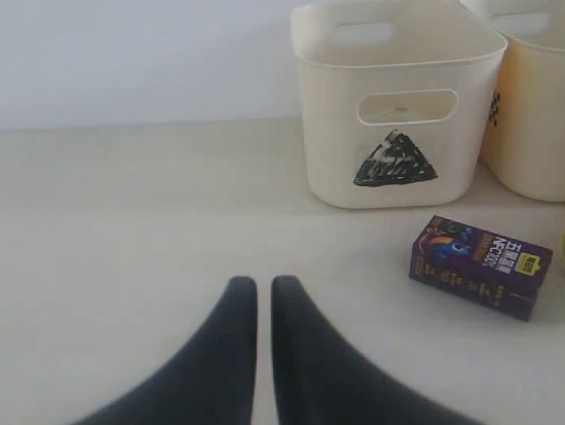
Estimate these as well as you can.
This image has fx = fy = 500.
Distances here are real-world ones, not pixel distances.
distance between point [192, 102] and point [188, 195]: 0.202 m
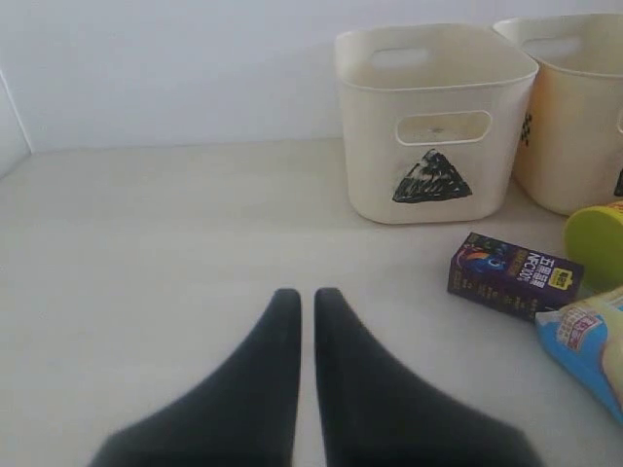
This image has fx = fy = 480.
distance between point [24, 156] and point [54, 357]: 0.462 m
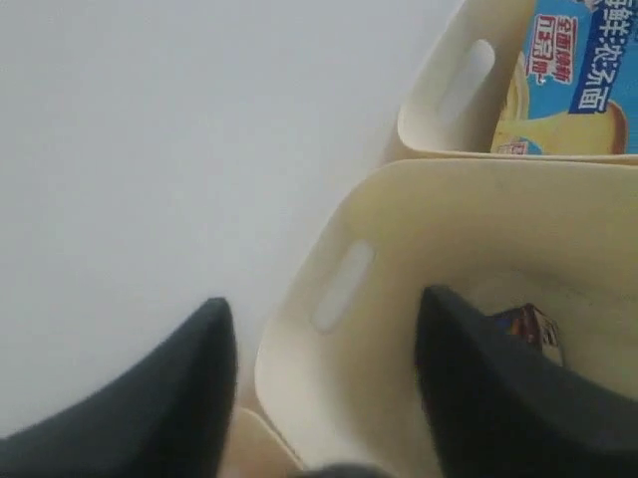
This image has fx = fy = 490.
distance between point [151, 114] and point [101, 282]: 0.101 m
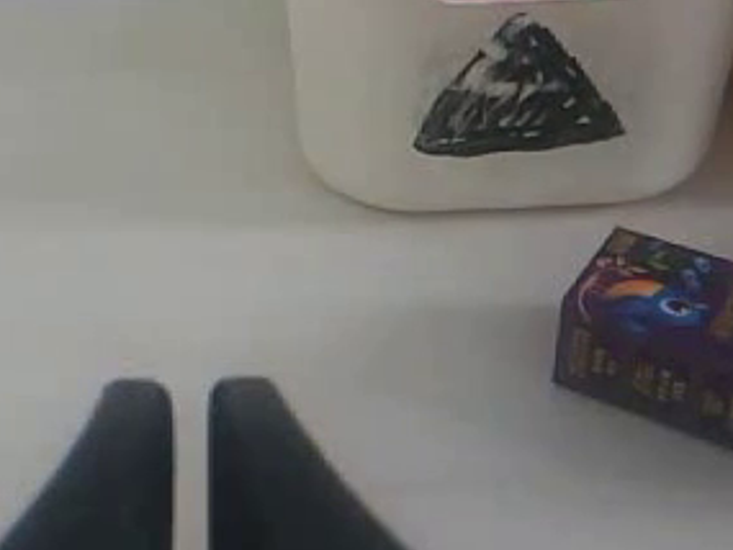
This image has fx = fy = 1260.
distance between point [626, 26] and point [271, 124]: 0.173 m
